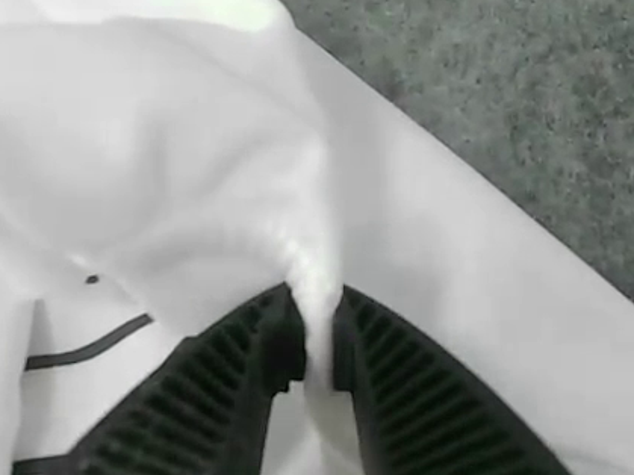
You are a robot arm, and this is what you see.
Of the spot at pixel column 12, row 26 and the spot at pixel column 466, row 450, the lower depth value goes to the spot at pixel column 466, row 450.
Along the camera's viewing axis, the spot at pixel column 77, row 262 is 152 mm out.
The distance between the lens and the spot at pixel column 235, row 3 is 164 mm.
